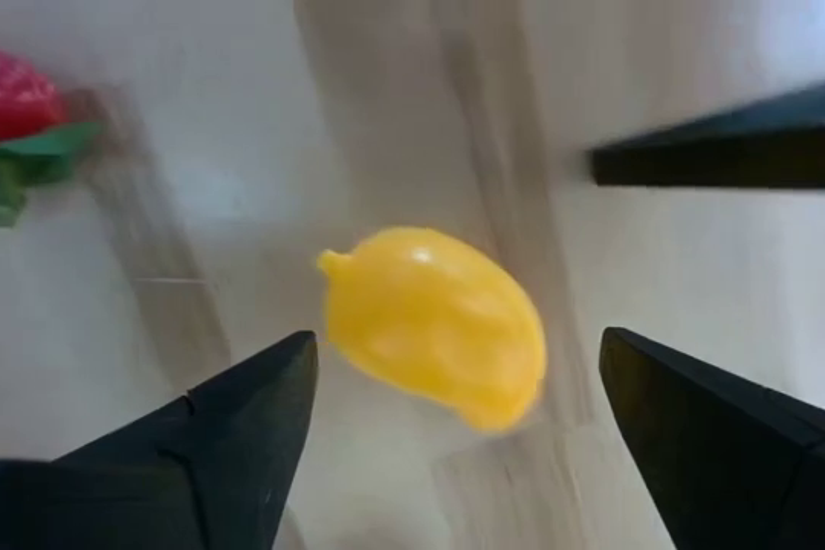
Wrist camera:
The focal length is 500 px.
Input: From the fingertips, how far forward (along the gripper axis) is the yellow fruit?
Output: 0.009 m.
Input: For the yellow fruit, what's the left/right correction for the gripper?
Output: Left: 0.008 m.
